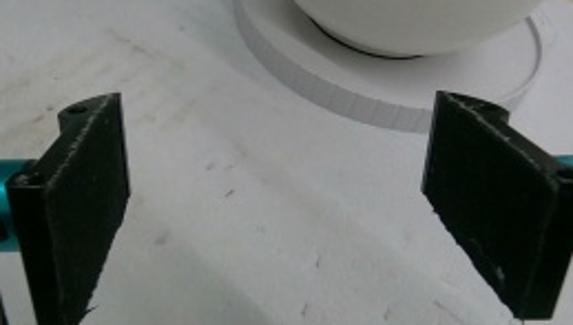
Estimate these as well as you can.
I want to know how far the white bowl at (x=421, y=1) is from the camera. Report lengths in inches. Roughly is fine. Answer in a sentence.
Along the camera's viewing axis, the white bowl at (x=421, y=1) is 7 inches out.

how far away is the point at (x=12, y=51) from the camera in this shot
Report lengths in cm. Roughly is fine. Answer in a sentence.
In this image, the depth of the point at (x=12, y=51) is roughly 21 centimetres.

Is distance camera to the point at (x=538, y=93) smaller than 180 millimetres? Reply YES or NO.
NO

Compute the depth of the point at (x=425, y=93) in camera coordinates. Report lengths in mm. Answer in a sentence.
Seen from the camera, the point at (x=425, y=93) lies at a depth of 226 millimetres.

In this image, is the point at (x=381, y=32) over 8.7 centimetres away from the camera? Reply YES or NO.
YES

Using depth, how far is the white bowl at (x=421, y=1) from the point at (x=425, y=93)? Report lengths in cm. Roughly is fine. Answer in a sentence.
The direct distance between the white bowl at (x=421, y=1) and the point at (x=425, y=93) works out to 5 centimetres.

